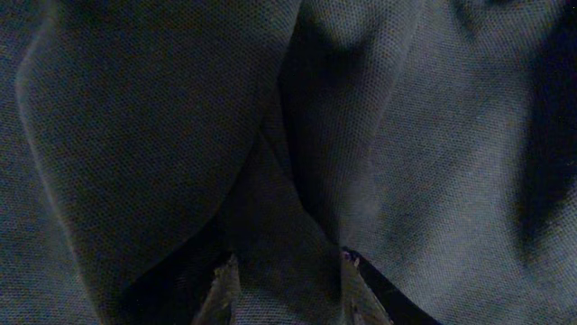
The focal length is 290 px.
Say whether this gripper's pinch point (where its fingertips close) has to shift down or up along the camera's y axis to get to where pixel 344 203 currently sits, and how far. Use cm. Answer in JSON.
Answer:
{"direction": "up", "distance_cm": 2.0}

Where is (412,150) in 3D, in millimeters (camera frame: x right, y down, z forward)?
(43, -5, 104)

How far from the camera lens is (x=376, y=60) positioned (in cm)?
8.3

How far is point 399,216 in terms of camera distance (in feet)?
0.35

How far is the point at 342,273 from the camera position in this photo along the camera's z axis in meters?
0.09

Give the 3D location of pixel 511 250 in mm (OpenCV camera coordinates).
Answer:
(81, 32, 107)

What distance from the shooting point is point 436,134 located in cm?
10.4

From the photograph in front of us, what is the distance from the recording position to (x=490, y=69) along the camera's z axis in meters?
0.10

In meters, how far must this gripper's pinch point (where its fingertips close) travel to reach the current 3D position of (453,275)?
0.06

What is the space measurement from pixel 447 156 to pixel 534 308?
65 mm

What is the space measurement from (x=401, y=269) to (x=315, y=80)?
0.07m

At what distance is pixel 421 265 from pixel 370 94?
0.07 m

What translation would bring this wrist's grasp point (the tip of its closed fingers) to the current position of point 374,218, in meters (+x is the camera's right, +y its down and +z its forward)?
(0.031, -0.014, 0.011)

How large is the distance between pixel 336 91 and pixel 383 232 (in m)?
0.06

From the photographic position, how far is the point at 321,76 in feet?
0.29

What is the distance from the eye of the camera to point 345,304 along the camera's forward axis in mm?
91

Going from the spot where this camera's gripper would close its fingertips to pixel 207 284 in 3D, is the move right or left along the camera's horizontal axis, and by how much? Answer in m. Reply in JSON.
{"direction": "left", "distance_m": 0.019}

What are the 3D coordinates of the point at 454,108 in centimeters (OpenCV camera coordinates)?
(5.9, -1.9, 10.4)

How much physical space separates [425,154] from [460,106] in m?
0.02

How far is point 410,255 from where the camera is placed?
0.354 feet

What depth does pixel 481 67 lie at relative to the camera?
103 millimetres

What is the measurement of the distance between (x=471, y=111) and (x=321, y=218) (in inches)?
2.60
